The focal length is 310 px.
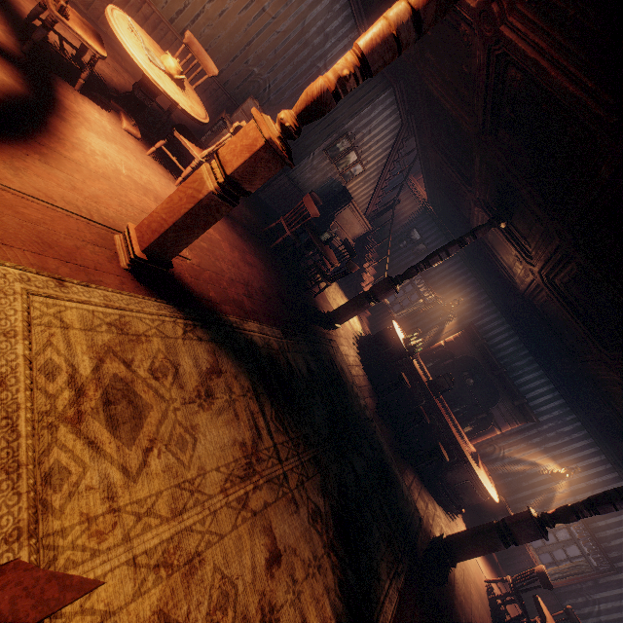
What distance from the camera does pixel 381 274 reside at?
1163 cm

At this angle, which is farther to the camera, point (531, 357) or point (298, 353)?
point (531, 357)

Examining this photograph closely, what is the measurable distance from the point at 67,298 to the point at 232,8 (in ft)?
20.5

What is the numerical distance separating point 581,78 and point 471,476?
24.0 feet

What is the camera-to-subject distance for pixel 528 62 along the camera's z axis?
3.06 meters

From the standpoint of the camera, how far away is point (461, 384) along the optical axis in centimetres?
981

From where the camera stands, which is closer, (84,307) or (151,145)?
(84,307)

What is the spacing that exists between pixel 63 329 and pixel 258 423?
1.78 metres

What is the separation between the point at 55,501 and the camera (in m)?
1.48

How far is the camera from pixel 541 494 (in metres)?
8.58

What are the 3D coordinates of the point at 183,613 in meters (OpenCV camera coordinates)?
(-0.69, 1.62, 1.67)

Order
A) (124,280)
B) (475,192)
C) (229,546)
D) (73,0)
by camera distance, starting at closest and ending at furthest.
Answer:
(229,546), (124,280), (73,0), (475,192)

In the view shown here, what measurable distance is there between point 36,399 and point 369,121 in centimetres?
786

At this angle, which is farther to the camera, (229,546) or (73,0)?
(73,0)

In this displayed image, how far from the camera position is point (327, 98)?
2.18 m

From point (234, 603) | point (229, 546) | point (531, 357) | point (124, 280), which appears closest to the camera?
point (234, 603)

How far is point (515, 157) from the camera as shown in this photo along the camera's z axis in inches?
167

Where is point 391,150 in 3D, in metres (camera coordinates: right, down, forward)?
(2.12, -4.25, 8.21)

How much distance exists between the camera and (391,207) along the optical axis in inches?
414

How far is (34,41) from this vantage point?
3.02m

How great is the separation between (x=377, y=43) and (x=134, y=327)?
2602 mm

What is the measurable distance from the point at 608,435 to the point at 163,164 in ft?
36.3

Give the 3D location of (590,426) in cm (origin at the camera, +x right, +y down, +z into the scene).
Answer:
(746, 309, 834)
